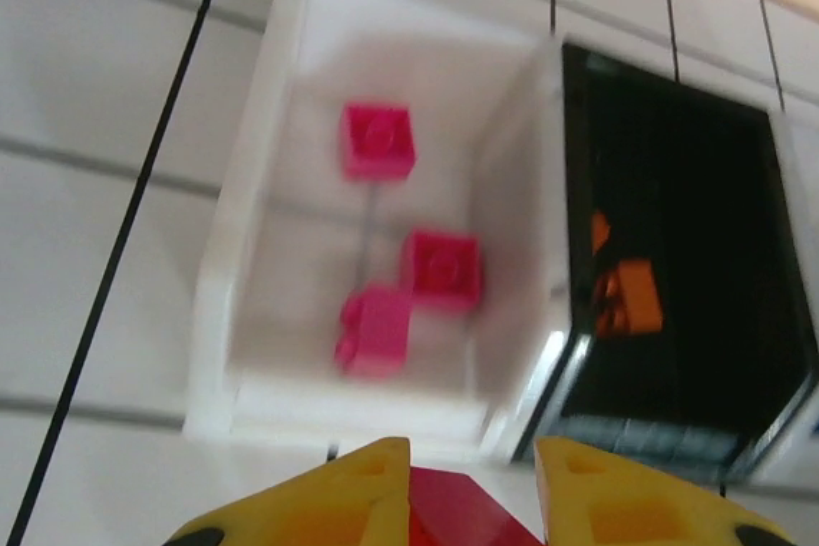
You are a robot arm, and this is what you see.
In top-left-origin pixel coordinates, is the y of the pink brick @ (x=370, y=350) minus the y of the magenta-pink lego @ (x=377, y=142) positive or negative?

positive

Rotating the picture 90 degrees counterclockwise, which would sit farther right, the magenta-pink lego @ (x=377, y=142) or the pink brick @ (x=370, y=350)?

the pink brick

